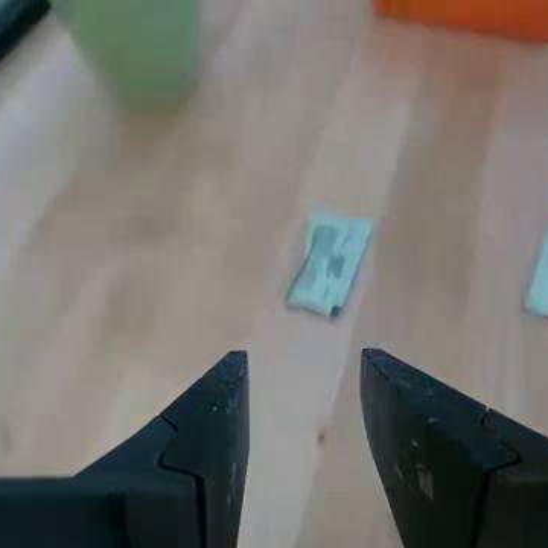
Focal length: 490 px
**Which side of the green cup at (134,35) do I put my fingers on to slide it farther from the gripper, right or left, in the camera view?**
Right

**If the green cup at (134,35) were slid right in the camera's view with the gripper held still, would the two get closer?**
Yes

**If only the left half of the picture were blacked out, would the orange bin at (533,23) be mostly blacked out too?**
No

